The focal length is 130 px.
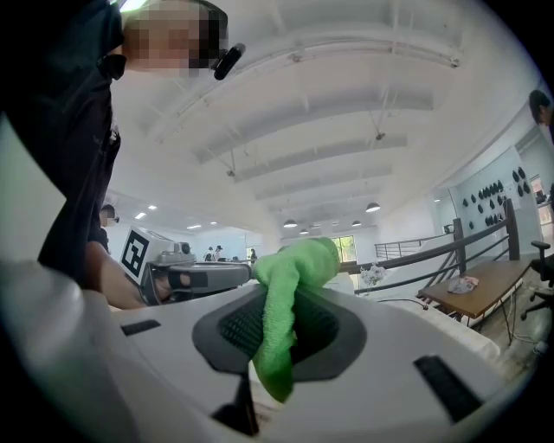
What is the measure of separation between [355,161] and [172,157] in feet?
16.534

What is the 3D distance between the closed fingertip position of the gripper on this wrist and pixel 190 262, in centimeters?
16.6

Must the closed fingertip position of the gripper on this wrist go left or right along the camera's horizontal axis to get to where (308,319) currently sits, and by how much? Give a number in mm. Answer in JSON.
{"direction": "right", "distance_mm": 27}

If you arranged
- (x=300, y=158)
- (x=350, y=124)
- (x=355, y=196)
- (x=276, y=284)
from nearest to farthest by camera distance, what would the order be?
(x=276, y=284)
(x=350, y=124)
(x=300, y=158)
(x=355, y=196)

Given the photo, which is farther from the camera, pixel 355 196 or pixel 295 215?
pixel 295 215

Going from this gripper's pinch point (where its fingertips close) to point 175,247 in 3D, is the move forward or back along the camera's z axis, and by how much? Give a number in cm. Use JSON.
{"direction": "forward", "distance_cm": 7.4}

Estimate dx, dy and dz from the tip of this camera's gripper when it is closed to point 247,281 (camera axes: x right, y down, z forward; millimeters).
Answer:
(-36, 27, 50)

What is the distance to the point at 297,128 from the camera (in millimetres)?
2563

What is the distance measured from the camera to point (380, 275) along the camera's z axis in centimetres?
61.6

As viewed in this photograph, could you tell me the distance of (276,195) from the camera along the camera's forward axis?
4.912 meters

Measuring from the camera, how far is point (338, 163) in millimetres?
3645

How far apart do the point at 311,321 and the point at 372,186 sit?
6005mm

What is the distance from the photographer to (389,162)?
134.07 inches

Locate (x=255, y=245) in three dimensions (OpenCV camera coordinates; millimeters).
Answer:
(-1079, 1128, 5635)

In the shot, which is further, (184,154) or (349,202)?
(349,202)

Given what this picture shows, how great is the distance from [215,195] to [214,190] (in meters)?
0.167

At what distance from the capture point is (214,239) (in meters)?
5.633

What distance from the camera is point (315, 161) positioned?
360.6cm

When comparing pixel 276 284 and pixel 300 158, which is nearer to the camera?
pixel 276 284

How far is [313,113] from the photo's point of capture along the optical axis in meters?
2.130

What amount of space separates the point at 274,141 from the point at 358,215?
567.9 centimetres

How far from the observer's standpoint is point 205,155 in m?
2.863

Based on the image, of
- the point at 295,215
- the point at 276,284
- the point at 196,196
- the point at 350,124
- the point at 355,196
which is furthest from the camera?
the point at 295,215

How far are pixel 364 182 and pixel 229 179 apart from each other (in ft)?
16.179

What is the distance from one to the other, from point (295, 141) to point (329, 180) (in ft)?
6.962

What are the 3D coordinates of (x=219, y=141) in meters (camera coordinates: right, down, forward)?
(-1.389, -1.787, 2.569)

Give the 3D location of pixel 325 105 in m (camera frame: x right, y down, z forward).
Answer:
(0.880, -2.244, 2.024)
